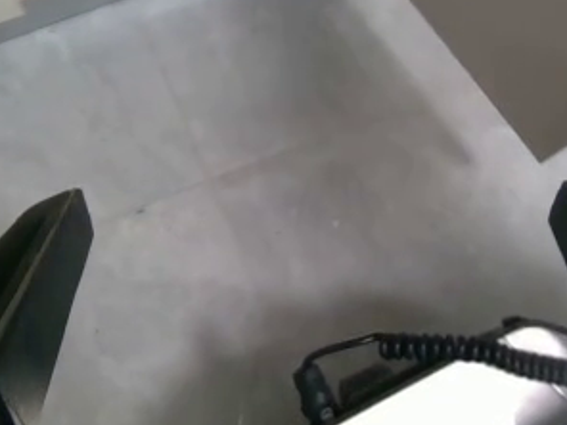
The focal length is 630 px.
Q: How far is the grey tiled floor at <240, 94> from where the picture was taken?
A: 78.8 cm
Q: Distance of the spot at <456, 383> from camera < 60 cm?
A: yes
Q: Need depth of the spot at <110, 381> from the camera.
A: 68.0 cm
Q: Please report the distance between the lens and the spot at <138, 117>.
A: 76.8 cm
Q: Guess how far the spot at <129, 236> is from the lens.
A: 72.7 cm
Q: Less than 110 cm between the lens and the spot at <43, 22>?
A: yes
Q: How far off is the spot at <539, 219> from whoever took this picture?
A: 78.3 cm
